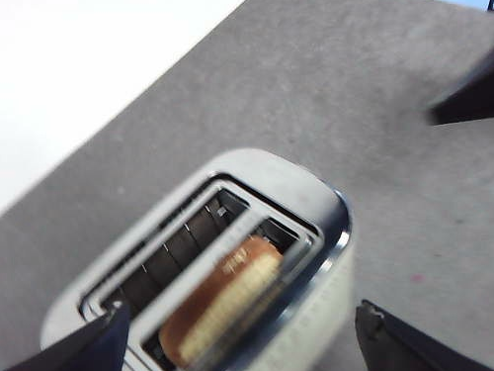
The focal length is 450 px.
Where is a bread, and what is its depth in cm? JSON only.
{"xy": [248, 269], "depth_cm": 29.7}
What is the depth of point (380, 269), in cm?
51.4
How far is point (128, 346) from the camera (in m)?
0.33
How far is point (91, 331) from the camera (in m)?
0.11
